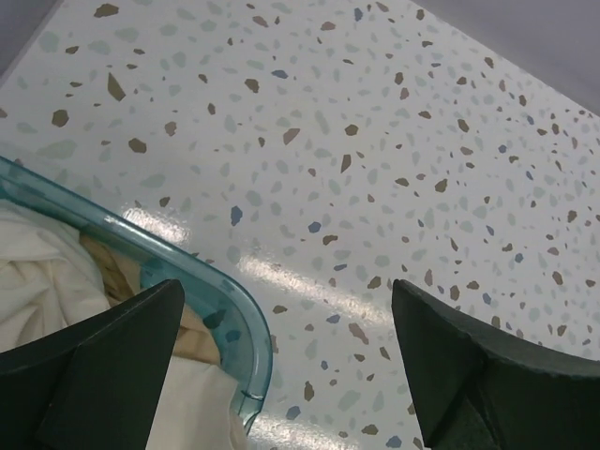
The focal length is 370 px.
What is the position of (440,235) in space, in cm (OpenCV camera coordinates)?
(17.0, 1.0, 46.2)

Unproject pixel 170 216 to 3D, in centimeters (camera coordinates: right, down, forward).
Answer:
(-13.8, -1.2, 37.1)

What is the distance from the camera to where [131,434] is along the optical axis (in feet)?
0.34

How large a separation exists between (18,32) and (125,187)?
18.6 centimetres

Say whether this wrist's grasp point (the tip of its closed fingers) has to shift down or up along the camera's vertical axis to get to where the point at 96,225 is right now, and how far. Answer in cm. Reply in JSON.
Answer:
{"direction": "up", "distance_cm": 2.6}

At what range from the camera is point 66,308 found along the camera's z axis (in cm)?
26.4

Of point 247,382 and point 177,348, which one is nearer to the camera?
point 247,382

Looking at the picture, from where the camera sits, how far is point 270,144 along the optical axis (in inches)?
16.47

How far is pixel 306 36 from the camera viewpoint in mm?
461

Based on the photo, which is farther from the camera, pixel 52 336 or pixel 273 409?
pixel 273 409

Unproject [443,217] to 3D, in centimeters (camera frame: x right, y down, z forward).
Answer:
(17.8, -1.4, 47.0)

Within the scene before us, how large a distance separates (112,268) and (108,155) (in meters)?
0.12

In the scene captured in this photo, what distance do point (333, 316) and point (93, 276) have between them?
0.778 feet

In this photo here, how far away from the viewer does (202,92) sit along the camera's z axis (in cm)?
40.6

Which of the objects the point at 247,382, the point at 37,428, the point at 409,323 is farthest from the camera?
the point at 247,382

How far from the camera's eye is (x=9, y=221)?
0.828ft

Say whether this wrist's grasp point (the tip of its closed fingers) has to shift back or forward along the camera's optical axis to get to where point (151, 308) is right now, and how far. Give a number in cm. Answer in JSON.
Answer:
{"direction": "back", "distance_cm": 3.1}

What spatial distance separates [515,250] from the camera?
49.4 centimetres

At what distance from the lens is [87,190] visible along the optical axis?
1.158 ft

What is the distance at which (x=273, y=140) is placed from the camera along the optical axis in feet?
1.38

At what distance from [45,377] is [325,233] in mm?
356

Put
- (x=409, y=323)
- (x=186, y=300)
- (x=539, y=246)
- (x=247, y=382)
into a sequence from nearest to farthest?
(x=409, y=323) < (x=247, y=382) < (x=186, y=300) < (x=539, y=246)

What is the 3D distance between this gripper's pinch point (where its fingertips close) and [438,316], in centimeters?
6.5

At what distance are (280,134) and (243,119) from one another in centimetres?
4.6

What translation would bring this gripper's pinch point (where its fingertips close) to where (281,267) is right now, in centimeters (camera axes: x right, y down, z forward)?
(-1.8, 1.8, 24.7)

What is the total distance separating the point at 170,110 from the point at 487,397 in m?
0.40

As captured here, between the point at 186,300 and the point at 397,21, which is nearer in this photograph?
the point at 186,300
